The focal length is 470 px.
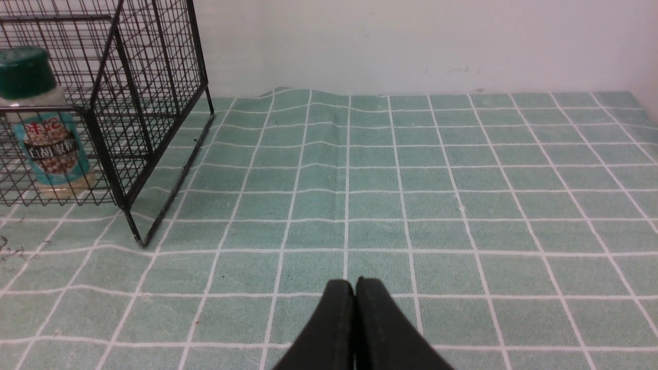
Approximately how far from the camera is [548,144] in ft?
1.584

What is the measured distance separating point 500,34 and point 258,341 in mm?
442

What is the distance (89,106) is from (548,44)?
1.613 feet

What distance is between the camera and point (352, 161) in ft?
1.521

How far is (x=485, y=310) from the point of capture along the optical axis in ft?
1.012

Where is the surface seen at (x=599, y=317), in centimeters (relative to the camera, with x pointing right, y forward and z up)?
(16.8, 30.2, -8.0)

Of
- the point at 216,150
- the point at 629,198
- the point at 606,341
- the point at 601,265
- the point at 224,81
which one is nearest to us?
the point at 606,341

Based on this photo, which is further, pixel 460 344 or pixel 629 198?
pixel 629 198

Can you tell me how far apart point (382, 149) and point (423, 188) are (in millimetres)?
78

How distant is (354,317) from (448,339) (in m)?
0.213

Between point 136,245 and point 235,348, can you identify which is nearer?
point 235,348

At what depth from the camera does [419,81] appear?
58.0 centimetres

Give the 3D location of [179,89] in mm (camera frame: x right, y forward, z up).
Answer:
(-166, 487, 109)

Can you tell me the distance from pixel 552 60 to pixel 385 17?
21.0 centimetres

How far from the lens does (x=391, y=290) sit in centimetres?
32.4

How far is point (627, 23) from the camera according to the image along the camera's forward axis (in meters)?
0.534

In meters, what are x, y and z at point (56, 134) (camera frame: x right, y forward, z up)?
(-0.206, 0.343, 0.043)

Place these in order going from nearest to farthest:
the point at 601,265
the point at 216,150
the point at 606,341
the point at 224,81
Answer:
the point at 606,341 < the point at 601,265 < the point at 216,150 < the point at 224,81

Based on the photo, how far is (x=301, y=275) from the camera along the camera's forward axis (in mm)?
339

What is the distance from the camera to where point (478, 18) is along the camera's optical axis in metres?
0.532

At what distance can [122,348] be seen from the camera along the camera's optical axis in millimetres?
294

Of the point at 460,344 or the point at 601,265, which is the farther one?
the point at 601,265

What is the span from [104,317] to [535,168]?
1.259ft
